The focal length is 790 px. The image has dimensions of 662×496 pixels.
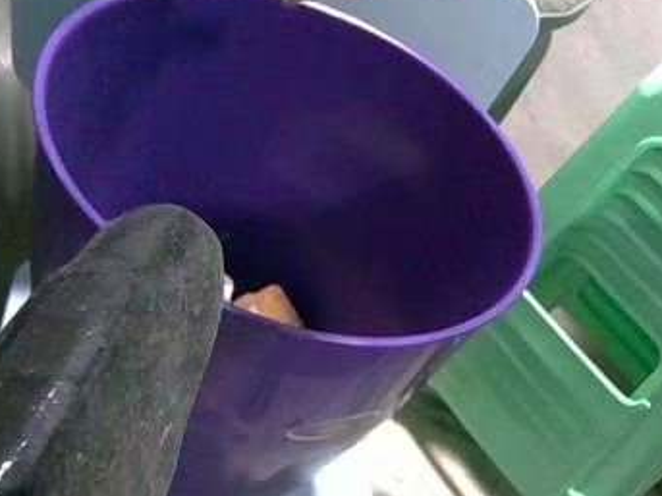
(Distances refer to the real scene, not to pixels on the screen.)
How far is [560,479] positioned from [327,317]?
438mm

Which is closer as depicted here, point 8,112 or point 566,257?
point 8,112

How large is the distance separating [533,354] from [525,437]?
10.6 centimetres

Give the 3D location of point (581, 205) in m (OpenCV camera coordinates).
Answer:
(0.277, -0.046, 0.837)

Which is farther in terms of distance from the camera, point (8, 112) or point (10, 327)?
point (8, 112)

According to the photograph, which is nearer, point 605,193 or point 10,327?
point 10,327

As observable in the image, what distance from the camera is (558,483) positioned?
900 millimetres

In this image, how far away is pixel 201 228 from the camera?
0.101m

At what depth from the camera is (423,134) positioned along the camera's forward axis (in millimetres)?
542

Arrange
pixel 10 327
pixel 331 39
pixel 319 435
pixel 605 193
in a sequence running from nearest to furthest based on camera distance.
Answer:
pixel 10 327 → pixel 319 435 → pixel 331 39 → pixel 605 193

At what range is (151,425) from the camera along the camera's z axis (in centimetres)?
8.2

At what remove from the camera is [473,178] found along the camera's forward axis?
20.33 inches

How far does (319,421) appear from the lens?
40.9cm

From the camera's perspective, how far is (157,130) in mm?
539

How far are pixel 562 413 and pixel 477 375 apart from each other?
4.32 inches

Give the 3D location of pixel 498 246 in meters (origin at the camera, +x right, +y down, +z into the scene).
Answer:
(0.105, -0.001, 0.478)

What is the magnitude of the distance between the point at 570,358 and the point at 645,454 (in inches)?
5.14

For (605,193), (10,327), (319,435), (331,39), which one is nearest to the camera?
(10,327)

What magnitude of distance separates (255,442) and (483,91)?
1.150ft

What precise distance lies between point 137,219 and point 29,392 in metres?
0.034

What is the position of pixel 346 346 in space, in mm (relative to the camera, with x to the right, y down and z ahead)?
(8, 41, 338)

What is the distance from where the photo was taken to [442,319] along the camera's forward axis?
50.0 centimetres

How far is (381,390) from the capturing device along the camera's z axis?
0.395m
